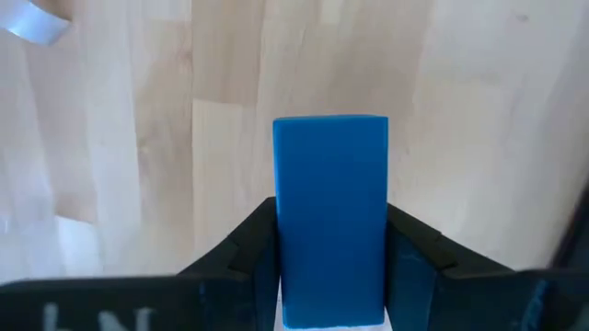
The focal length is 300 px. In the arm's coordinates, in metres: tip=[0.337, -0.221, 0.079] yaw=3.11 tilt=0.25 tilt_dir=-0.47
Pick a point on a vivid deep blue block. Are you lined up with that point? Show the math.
Vivid deep blue block: pixel (329, 147)
Going straight down, the gripper lands at: (322, 215)
Gap right in the picture ≈ 0.005 m
Gap up in the picture ≈ 0.031 m
Picture right, in the arm's axes = (cos(yaw), sin(yaw)) = (cos(3.11), sin(3.11)) = (-1.000, 0.032)
Picture up, in the arm's axes = (-sin(yaw), cos(yaw)) = (-0.032, -1.000)
Move = gap right × picture right + gap up × picture up = 0.005 × (-1.000, 0.032) + 0.031 × (-0.032, -1.000) = (-0.006, -0.031) m
Target = tip + move = (0.337, -0.221) + (-0.006, -0.031) = (0.331, -0.252) m
Distance to move = √((-0.006)² + (-0.031)²) = 0.032 m
Lined up (within 0.02 m)? 0.032 ≥ 0.02, so no
